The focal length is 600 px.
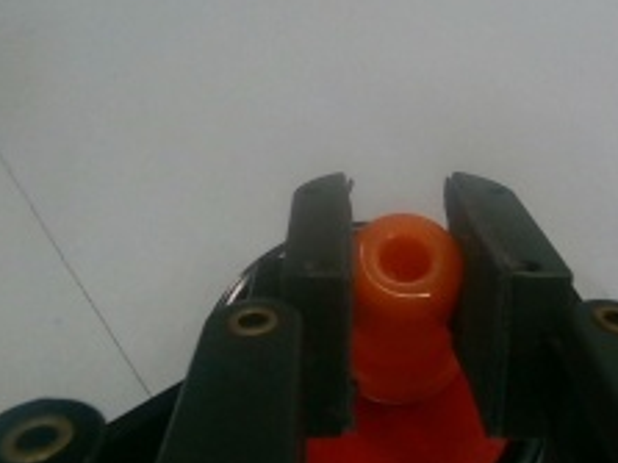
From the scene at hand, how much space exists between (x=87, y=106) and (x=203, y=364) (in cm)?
14.2

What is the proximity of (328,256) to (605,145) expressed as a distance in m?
0.12

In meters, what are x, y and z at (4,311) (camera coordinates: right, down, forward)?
(-0.070, 0.018, 0.144)

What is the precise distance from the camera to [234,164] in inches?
6.50

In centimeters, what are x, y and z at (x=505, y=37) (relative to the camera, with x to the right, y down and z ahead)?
(6.4, -6.3, 18.9)

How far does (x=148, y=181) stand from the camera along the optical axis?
0.538ft

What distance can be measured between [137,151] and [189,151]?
1.5cm

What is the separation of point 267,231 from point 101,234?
0.04 metres

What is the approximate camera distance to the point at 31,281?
0.15 metres

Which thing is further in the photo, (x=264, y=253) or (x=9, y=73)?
(x=9, y=73)

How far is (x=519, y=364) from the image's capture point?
7.5 cm

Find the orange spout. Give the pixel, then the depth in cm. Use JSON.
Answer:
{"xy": [403, 309], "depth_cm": 8.7}

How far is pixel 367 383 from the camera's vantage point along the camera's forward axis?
0.305 feet

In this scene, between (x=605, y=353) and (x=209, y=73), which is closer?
(x=605, y=353)

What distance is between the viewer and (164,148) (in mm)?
171

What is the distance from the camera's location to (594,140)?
16.0 centimetres

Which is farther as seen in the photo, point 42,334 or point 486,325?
point 42,334

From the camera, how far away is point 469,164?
0.16 metres
